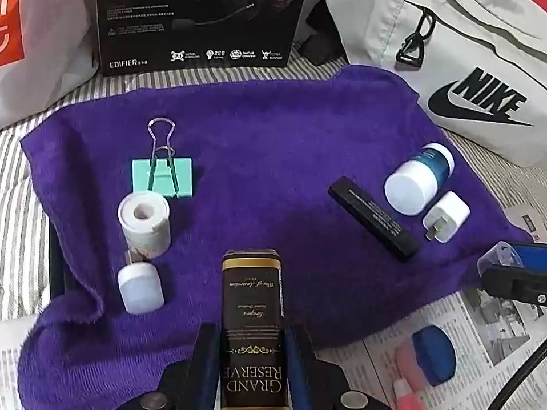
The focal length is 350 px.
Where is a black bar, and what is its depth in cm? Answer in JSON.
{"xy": [373, 217], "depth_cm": 24.2}
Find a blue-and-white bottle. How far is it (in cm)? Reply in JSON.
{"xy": [418, 178], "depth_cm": 24.0}
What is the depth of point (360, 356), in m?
0.201
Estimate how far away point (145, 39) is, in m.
0.294
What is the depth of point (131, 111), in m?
0.248
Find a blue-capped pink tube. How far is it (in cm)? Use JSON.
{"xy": [422, 365], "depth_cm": 17.1}
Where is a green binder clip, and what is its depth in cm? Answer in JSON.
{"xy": [163, 174], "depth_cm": 23.0}
